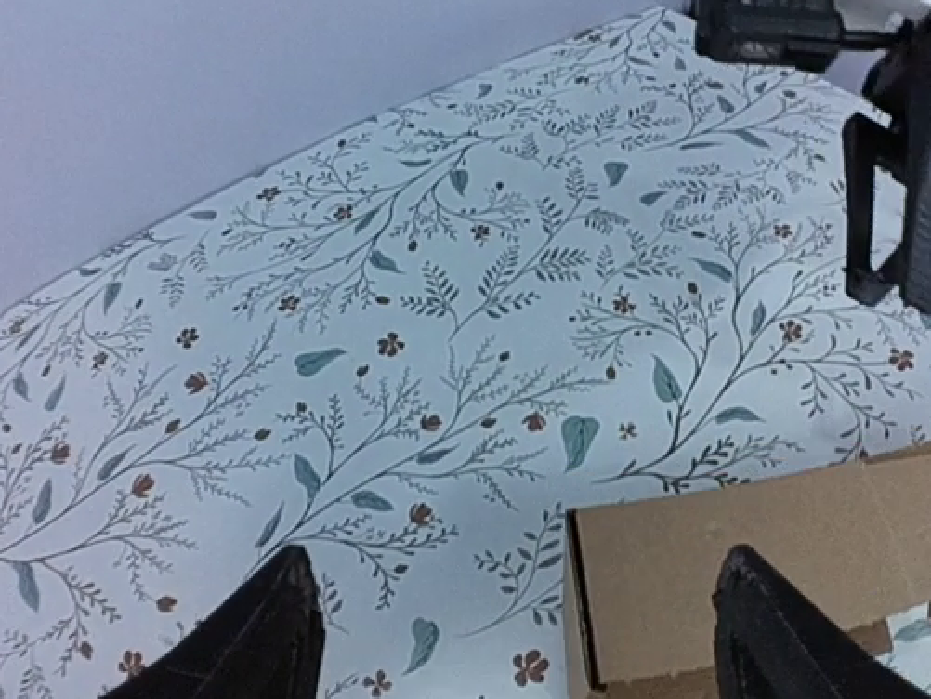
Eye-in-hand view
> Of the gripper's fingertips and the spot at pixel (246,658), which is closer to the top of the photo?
The gripper's fingertips
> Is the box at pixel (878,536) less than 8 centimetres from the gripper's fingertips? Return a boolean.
False
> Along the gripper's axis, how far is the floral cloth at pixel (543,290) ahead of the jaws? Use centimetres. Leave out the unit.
28.8
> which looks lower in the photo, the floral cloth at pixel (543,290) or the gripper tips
The gripper tips
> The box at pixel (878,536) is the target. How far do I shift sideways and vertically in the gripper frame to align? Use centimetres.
11.9 to the right, 6.9 down
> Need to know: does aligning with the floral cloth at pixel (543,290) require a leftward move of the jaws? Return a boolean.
False
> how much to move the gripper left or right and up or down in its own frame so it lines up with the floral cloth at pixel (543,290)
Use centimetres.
1.6 to the right, 9.8 down
